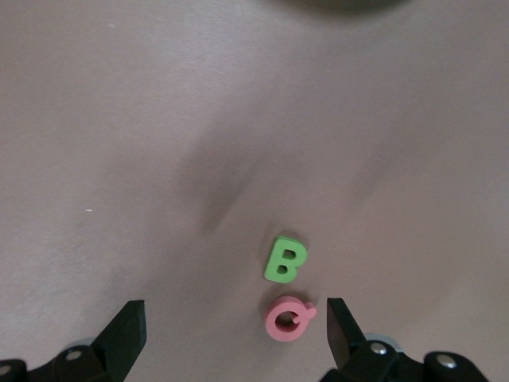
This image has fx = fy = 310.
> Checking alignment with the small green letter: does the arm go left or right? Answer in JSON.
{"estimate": "right"}
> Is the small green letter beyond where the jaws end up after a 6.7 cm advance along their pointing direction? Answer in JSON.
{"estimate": false}
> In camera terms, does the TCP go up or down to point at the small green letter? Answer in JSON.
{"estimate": "up"}
